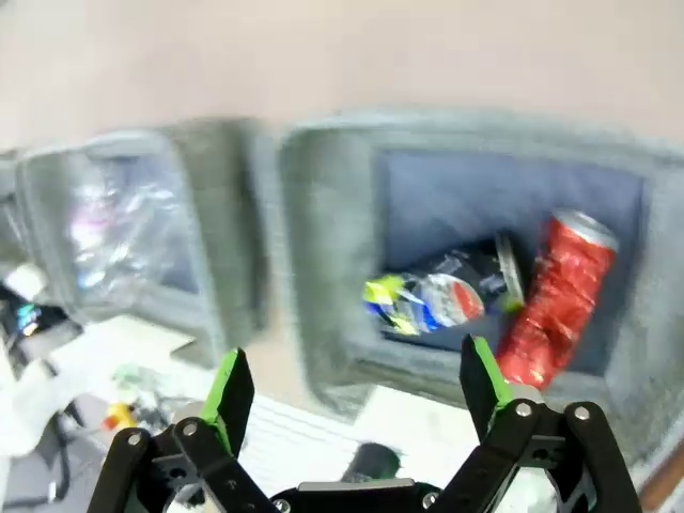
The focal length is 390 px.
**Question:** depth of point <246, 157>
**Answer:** ~13.0 in

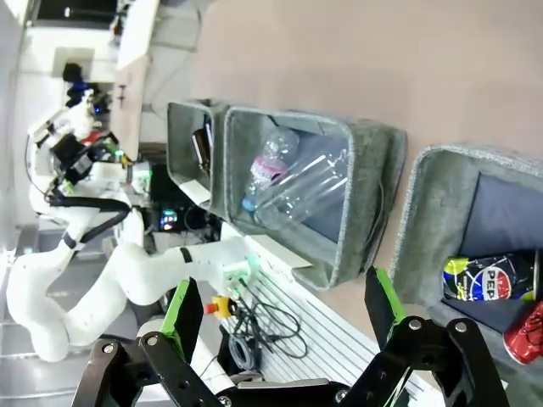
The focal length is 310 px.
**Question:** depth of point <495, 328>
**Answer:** ~10.9 in

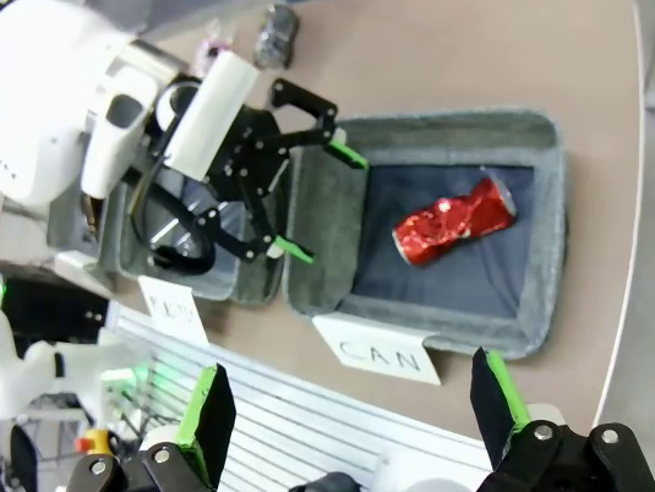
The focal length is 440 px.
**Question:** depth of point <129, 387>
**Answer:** ~36.3 in

